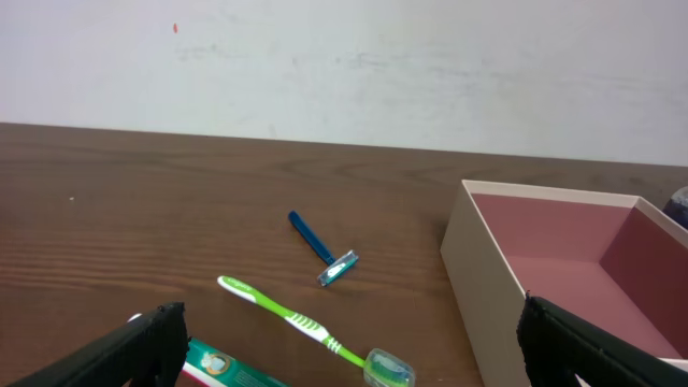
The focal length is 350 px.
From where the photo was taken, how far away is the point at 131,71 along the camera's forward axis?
21.01 inches

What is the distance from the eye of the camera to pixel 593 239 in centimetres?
38.1

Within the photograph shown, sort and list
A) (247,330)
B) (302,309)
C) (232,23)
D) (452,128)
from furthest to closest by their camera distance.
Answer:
1. (452,128)
2. (232,23)
3. (302,309)
4. (247,330)

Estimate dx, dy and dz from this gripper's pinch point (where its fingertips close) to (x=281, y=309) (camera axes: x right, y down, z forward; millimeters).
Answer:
(-54, 61, 193)

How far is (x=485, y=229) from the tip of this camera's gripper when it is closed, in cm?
21.3

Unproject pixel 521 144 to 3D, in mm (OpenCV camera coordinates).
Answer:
(325, -93, 648)

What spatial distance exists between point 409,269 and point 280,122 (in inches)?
13.93

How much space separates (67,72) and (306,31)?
0.372 metres

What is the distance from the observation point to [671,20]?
21.60 inches

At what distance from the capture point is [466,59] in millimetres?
558

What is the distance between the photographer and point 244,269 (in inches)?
13.27

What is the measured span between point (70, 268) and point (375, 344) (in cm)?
28.2

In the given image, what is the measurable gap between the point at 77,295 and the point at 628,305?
510 millimetres

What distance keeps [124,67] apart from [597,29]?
74.0cm

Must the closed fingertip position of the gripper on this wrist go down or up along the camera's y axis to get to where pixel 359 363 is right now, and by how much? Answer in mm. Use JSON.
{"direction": "down", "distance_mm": 93}

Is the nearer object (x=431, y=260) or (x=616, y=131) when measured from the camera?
(x=431, y=260)

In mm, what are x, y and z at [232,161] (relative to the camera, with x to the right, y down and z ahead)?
(-172, -49, 523)

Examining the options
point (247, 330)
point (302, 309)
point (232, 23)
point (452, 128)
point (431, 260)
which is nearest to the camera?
point (247, 330)

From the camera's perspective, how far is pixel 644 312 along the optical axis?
0.326m

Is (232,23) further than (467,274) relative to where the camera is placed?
Yes

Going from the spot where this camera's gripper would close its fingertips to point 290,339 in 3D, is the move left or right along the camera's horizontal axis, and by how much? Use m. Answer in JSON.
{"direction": "left", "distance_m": 0.044}

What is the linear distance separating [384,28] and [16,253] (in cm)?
51.7

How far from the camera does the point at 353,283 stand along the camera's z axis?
335mm

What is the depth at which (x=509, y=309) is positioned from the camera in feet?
0.747

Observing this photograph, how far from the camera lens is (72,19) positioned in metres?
0.492

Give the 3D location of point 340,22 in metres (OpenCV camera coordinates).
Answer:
(-0.011, -0.256, 0.516)

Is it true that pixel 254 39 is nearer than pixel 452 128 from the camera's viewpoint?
Yes
